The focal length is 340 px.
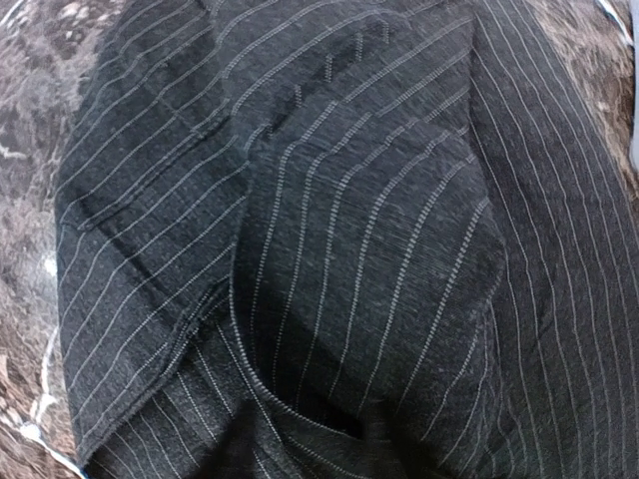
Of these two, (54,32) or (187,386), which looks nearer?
(187,386)

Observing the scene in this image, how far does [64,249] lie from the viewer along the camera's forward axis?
0.127 meters

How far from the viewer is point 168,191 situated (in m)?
0.132

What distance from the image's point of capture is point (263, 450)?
0.112m

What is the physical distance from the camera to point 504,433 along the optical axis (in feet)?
0.410

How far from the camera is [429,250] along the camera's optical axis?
7.6 centimetres

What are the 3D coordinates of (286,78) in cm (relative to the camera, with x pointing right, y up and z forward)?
(-0.8, 5.5, 10.7)

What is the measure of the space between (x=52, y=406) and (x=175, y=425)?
0.088 metres

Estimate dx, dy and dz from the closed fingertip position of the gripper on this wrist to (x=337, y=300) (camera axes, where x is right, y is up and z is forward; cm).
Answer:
(0.7, 3.5, 0.1)

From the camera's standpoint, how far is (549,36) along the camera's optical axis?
149 millimetres

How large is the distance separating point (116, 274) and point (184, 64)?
9.5 centimetres

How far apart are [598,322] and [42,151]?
0.993 feet

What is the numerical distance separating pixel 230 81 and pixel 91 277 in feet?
0.321

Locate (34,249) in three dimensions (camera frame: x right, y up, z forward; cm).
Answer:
(-14.6, -0.5, 14.0)

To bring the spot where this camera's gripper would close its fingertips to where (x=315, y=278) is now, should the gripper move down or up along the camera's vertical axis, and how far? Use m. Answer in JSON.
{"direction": "up", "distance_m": 0.041}

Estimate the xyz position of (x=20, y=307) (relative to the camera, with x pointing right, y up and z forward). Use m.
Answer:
(-0.161, -0.037, 0.139)

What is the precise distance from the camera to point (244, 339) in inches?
4.54

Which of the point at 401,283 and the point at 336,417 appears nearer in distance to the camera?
the point at 401,283

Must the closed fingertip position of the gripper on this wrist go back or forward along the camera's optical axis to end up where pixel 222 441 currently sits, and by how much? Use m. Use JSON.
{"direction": "back", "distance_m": 0.025}

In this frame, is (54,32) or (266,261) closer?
(266,261)

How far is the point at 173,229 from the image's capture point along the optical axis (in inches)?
5.15

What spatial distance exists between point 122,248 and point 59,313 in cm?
5.3

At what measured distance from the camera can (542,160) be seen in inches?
5.14

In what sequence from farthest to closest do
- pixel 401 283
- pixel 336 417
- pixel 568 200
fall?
pixel 568 200 > pixel 336 417 > pixel 401 283

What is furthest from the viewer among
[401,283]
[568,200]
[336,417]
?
[568,200]

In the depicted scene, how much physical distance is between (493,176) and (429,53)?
58 millimetres

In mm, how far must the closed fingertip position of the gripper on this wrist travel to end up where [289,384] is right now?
17
